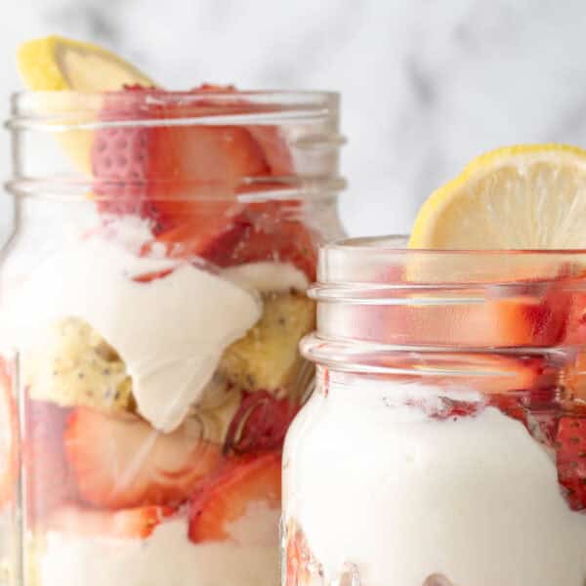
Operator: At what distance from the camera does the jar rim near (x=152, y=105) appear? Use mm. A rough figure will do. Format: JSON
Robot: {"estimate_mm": 539}
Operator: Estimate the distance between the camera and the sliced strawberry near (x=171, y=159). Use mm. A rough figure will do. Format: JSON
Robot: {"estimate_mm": 542}
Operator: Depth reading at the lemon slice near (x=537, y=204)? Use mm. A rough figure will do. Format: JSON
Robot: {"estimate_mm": 474}
